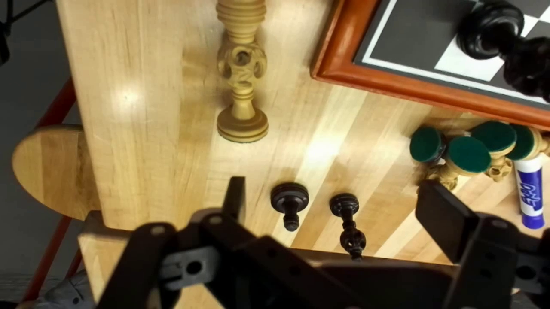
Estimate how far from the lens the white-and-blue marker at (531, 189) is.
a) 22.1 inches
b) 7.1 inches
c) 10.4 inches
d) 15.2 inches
c) 10.4 inches
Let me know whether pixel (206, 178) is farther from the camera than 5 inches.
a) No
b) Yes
b) Yes
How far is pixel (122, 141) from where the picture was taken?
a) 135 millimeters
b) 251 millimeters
b) 251 millimeters
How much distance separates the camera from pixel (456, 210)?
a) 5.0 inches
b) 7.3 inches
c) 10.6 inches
a) 5.0 inches
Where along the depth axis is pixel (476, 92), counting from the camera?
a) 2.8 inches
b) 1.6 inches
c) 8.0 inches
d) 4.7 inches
c) 8.0 inches
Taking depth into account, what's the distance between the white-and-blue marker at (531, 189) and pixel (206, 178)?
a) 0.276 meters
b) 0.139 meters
a) 0.276 meters
